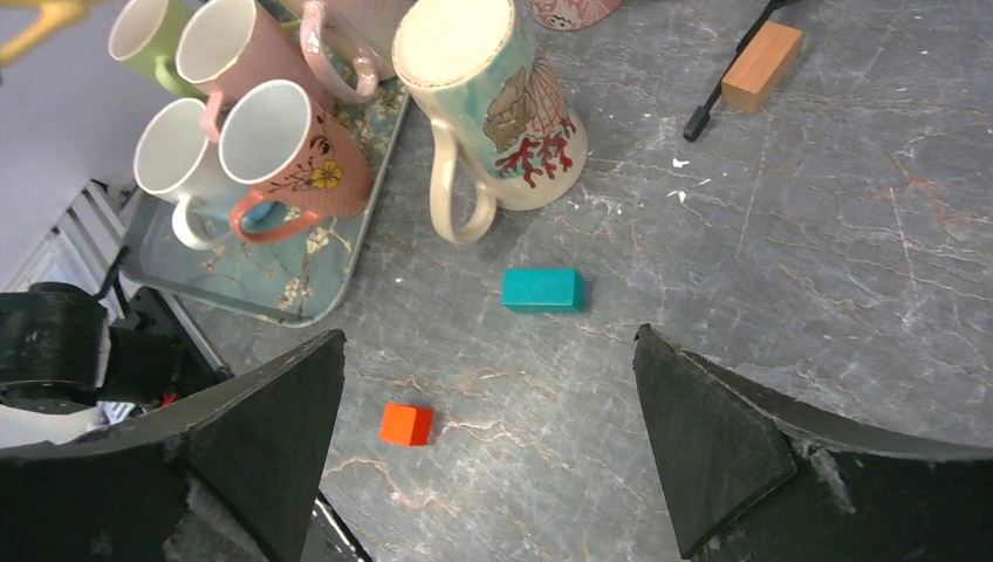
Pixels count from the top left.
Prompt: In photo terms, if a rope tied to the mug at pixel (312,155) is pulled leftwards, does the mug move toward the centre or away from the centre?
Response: away from the centre

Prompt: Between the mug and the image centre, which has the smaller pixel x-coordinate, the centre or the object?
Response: the object

